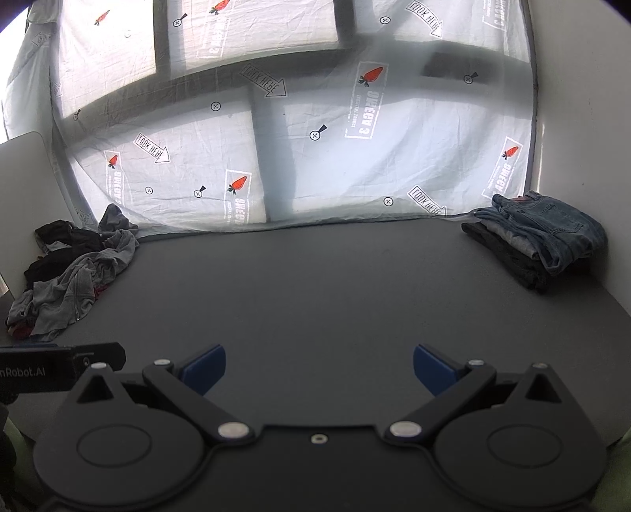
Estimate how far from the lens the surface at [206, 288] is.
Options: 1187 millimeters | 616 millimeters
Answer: 616 millimeters
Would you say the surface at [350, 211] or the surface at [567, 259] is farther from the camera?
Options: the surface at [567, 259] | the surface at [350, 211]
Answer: the surface at [350, 211]
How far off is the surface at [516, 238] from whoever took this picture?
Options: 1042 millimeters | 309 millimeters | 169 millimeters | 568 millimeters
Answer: 568 millimeters
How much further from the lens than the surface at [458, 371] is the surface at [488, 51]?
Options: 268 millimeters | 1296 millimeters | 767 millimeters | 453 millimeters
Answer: 453 millimeters
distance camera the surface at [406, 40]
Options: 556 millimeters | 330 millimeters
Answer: 556 millimeters
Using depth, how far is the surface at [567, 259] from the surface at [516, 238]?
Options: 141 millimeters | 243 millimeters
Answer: 141 millimeters
